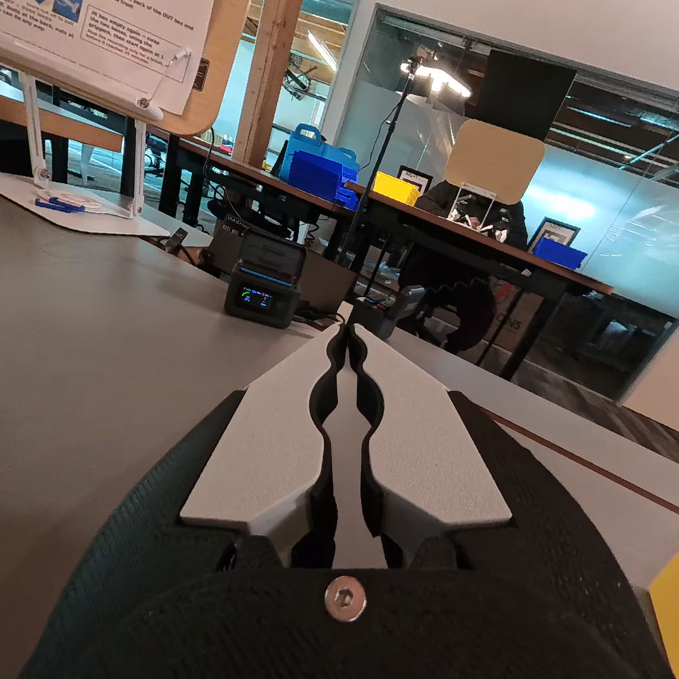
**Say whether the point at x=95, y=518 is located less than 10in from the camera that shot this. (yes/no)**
yes

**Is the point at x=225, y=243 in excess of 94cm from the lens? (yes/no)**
no

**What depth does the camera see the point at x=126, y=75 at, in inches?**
18.5

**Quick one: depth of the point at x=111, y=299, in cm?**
33.0

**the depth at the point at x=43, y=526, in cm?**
14.2

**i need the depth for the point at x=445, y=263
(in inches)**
65.4

